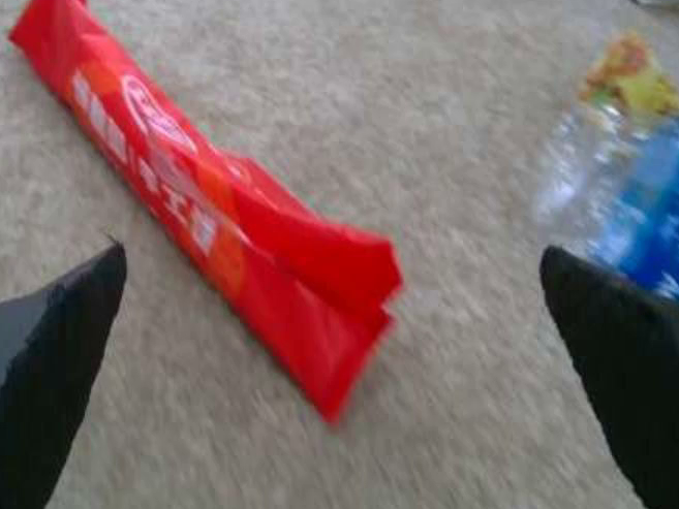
Estimate the distance from the camera to the small bottle near 673,204. Give it in centimeters. Round it. Just the number.
25
the long red wrapper near 208,204 further from lens than the spot at pixel 247,99
No
What's the depth to the spot at pixel 378,157? Give it in centimeters. Round it. Just the number.
29
Range to the spot at pixel 452,223? Give it in centimeters. Round it. Just the number.
27
What's the distance to the spot at pixel 621,244 from the camera position? Give it in centimeters. Round it. Just the number.
26
What distance separates the small bottle near 673,204 from the long red wrapper near 208,204? Give it in centimeters. Round it. Just the number.
21
